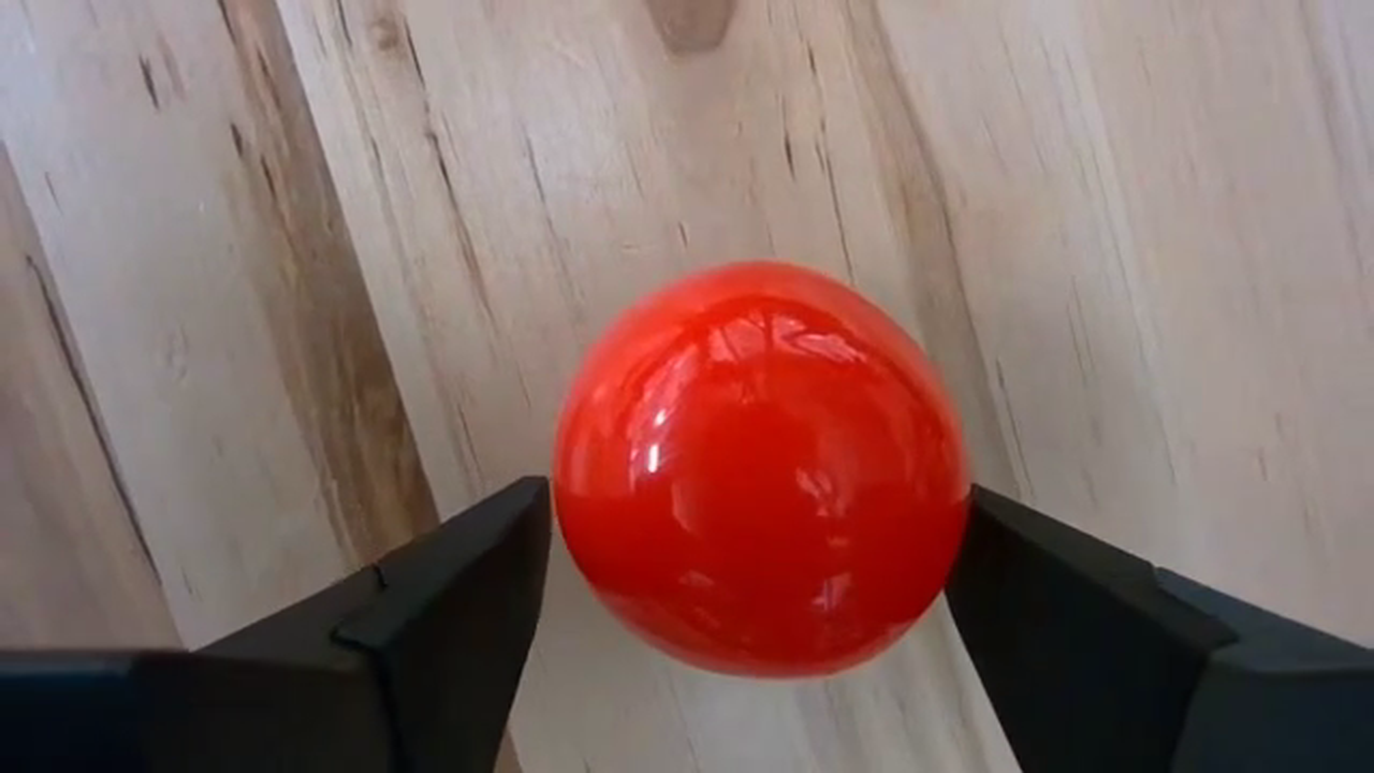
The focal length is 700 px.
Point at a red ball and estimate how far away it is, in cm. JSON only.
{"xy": [756, 467], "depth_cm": 7.8}
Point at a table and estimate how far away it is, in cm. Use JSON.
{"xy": [194, 323], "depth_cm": 10.7}
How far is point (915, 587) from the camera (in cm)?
8.4
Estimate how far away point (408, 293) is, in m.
0.111
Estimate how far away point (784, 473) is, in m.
0.078
